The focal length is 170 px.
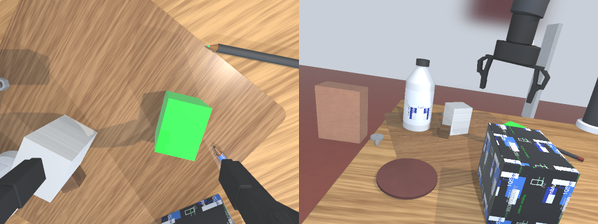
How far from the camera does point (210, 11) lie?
0.177 m

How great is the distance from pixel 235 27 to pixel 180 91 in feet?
0.281

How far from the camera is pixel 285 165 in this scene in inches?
8.59

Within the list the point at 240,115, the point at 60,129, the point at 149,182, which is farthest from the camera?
the point at 149,182

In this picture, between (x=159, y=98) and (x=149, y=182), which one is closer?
(x=159, y=98)

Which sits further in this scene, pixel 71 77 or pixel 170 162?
pixel 170 162

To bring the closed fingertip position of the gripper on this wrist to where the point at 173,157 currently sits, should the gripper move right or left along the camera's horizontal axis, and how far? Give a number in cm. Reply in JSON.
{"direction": "right", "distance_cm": 4.1}

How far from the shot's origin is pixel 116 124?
0.212 meters

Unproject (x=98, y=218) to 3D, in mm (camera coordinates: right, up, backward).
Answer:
(-74, -154, -252)

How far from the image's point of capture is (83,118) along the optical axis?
0.212 m

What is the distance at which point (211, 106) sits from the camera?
202 millimetres

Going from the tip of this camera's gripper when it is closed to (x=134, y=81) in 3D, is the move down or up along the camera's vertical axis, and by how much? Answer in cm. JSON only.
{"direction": "up", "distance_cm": 6.7}

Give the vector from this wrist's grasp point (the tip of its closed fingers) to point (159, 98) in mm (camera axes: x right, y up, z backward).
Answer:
(21, 48, -103)

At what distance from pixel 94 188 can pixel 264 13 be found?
0.938 ft

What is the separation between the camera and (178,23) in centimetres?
18.0

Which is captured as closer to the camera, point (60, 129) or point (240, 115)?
point (60, 129)

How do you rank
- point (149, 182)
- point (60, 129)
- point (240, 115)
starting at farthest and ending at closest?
point (149, 182)
point (240, 115)
point (60, 129)

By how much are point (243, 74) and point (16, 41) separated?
9.92 inches

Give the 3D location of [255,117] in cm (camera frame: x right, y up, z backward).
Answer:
(12.3, -0.6, -20.3)

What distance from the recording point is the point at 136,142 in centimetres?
21.7

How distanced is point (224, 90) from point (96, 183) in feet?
0.658

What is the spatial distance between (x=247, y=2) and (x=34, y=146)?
0.241 meters

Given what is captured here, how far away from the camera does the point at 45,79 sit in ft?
0.661

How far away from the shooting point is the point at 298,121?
203 mm

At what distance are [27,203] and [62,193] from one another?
56 millimetres

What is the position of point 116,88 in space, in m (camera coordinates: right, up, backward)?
(-0.038, 0.027, -0.201)

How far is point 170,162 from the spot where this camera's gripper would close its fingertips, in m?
0.133
